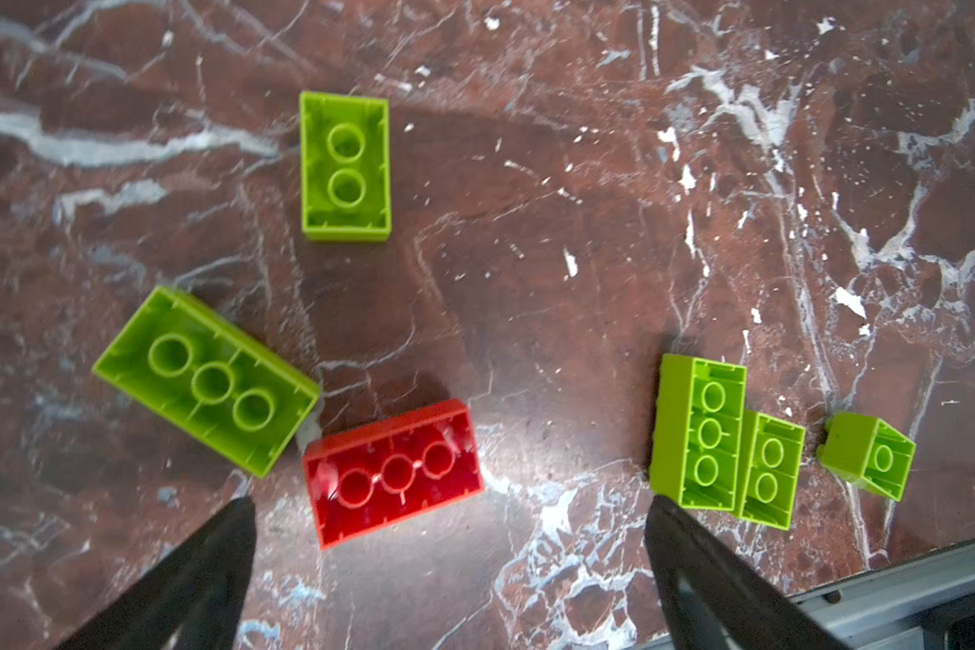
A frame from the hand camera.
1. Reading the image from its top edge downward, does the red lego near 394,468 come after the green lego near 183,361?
yes
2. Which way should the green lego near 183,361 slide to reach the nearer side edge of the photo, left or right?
left
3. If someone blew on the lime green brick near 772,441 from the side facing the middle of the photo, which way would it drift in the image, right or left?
right
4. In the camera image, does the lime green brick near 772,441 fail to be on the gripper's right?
no
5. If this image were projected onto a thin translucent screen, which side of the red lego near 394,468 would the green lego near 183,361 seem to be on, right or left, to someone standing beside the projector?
left
